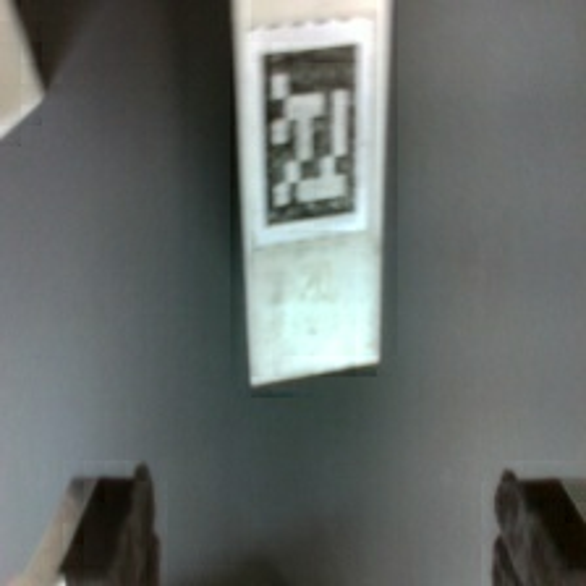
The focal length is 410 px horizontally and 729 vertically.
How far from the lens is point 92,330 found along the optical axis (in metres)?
0.117

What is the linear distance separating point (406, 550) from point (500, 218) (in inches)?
2.84

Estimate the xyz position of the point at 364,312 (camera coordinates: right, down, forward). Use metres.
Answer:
(0.015, 0.003, 0.093)

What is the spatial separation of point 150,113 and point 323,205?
0.051 m

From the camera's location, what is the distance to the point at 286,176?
0.084 meters

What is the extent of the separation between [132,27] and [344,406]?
0.283 feet

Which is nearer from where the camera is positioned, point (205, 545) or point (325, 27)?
point (325, 27)

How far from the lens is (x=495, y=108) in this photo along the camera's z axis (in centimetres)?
12.0

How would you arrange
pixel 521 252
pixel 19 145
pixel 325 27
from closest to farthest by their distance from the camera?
pixel 325 27, pixel 19 145, pixel 521 252

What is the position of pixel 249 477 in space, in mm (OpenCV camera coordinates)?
(-15, 34, 134)

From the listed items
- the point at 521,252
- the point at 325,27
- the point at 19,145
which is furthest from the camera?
the point at 521,252

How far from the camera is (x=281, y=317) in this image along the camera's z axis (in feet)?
0.297

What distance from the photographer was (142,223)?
0.113 meters

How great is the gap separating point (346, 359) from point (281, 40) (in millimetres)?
42

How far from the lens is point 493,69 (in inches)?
4.60

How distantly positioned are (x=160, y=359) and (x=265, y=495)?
0.139 ft

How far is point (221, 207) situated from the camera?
0.377ft

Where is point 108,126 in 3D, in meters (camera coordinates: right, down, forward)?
(-0.048, -0.023, 0.107)

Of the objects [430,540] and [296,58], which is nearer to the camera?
[296,58]

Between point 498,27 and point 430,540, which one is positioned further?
point 430,540

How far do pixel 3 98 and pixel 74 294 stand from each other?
0.121 feet

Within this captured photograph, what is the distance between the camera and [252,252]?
8.7 centimetres

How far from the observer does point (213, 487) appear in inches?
5.23
